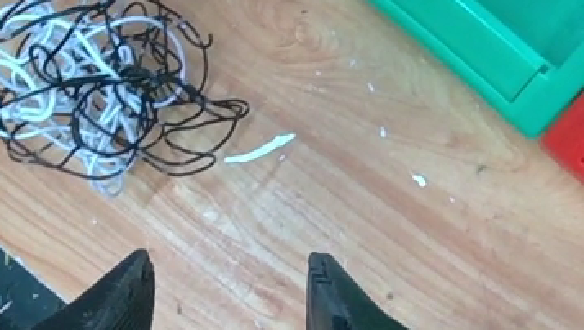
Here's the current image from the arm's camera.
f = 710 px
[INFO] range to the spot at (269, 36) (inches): 13
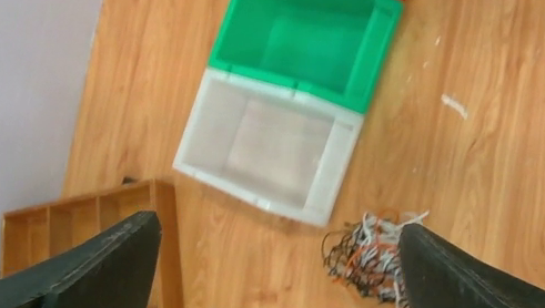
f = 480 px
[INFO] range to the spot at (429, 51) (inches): 19
